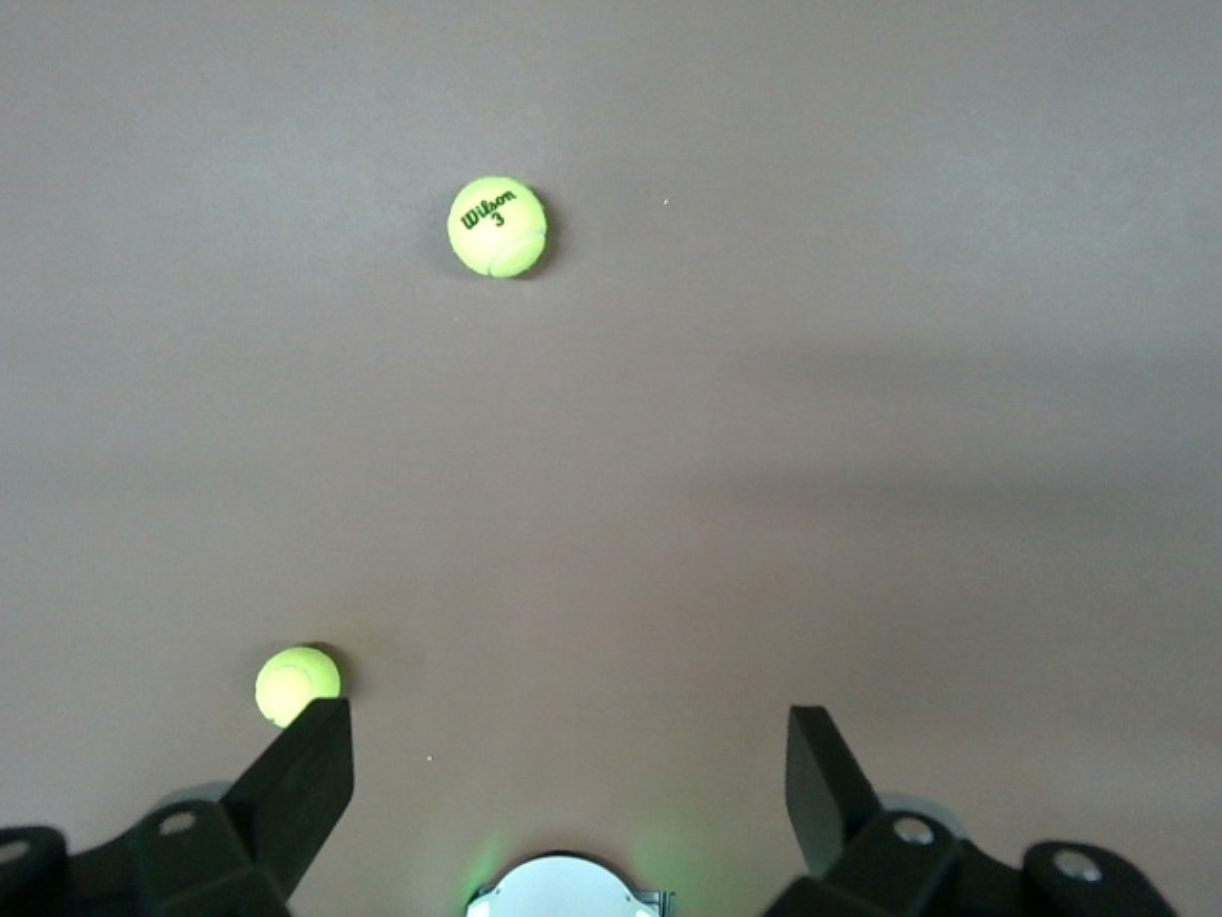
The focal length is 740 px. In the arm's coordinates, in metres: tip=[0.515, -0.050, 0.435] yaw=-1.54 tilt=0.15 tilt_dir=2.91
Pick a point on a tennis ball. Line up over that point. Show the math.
Tennis ball: at (499, 224)
Going straight down, the gripper lands at: (624, 419)
Offset right in the image ≈ -0.082 m
Offset up in the image ≈ 0.145 m
Image right, in the arm's axes = (cos(yaw), sin(yaw)) = (cos(-1.54), sin(-1.54)) = (0.031, -1.000)
Image up, in the arm's axes = (-sin(yaw), cos(yaw)) = (1.000, 0.031)
Move = offset right * image right + offset up * image up = -0.082 * (0.031, -1.000) + 0.145 * (1.000, 0.031) = (0.142, 0.086) m
Goal = tip + move = (0.515, -0.050) + (0.142, 0.086) = (0.657, 0.036) m
Distance to move = sqrt(0.142^2 + 0.086^2) = 0.166 m
Lined up before moving (within 0.02 m)? 0.166 >= 0.02, so no
